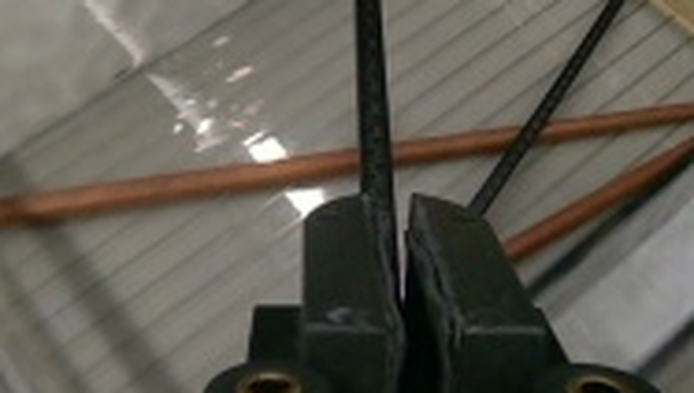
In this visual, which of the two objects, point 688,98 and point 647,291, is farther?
point 688,98

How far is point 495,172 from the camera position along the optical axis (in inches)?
9.90

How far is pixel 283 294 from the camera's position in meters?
0.232

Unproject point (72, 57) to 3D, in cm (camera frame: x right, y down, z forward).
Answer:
(-8.6, -4.3, 24.8)

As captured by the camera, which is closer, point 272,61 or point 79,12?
point 79,12

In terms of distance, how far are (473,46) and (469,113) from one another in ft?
0.090

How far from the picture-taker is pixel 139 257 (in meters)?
0.238

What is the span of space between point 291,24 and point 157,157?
0.068m

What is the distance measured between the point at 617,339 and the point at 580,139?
65mm

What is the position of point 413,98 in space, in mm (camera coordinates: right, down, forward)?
(22, -32, 267)

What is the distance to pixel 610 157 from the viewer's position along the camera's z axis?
10.11 inches

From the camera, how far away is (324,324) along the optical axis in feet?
0.242

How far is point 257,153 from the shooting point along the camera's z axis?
0.257 meters

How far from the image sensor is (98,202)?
0.785 feet

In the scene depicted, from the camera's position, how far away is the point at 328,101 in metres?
0.266

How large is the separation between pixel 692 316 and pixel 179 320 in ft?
0.478

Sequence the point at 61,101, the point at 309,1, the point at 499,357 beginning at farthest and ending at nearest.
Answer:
the point at 309,1, the point at 61,101, the point at 499,357

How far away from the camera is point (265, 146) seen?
0.258 m

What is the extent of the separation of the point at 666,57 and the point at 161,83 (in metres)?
0.170

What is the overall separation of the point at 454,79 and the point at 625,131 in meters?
0.057

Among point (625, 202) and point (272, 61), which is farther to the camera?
point (272, 61)

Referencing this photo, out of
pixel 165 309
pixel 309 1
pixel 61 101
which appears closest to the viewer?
pixel 165 309

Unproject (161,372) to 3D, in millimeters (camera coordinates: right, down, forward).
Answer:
(-52, 49, 222)
